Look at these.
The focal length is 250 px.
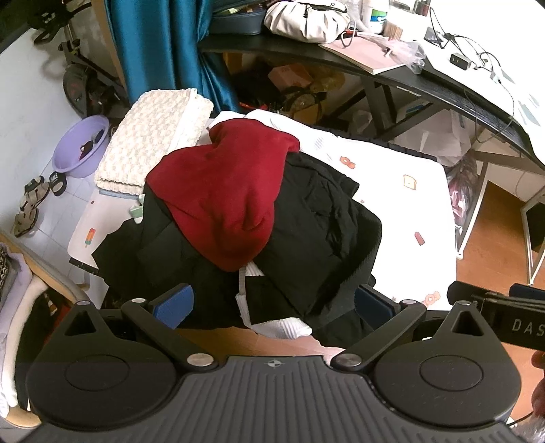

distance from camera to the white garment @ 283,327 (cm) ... 38.7
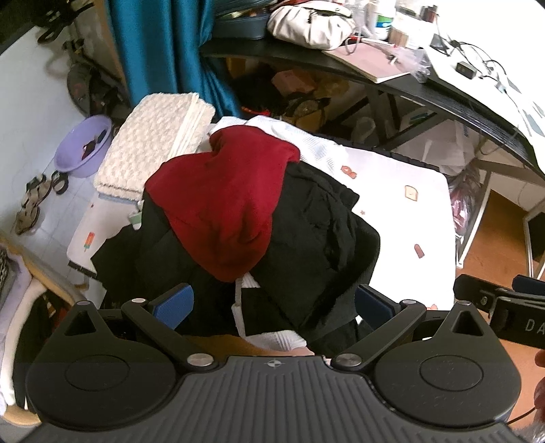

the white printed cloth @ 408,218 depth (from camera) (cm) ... 55.6
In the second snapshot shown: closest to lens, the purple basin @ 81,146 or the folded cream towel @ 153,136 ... folded cream towel
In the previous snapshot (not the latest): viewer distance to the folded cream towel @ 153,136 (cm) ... 52.6
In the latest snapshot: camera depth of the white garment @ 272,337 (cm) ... 38.4
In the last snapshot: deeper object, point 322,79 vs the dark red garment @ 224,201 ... point 322,79
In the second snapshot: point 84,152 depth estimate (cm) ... 120.8
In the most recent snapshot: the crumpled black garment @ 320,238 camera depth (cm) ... 44.0
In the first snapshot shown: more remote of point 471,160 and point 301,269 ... point 471,160
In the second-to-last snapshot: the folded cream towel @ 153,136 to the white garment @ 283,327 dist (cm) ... 49.4
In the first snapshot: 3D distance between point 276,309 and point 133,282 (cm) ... 29.2
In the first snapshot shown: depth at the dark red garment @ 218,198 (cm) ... 39.6
